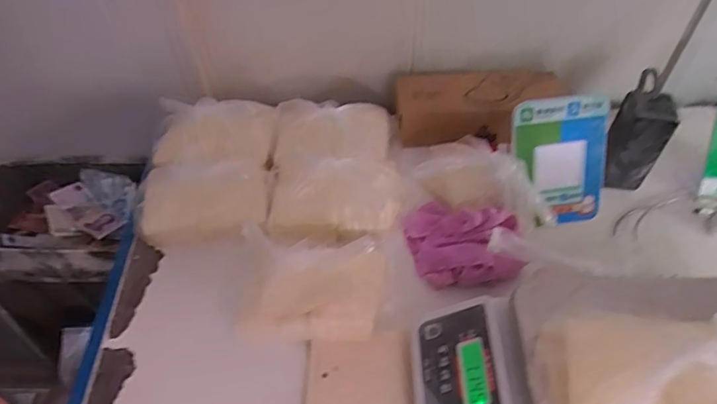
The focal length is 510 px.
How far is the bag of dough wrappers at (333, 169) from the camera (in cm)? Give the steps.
Endpoints: (329, 104), (329, 236)
Real size ≈ 17.0 cm
Apparent size = 236 - 104 = 132 px
Distance from the camera = focal length * real size / apparent size = 510 * 17.0 / 132 = 65.7 cm
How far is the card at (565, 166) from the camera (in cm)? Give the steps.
Endpoints: (561, 96), (561, 223)
Real size ≈ 15.3 cm
Apparent size = 223 - 96 = 127 px
Distance from the camera = focal length * real size / apparent size = 510 * 15.3 / 127 = 61.4 cm
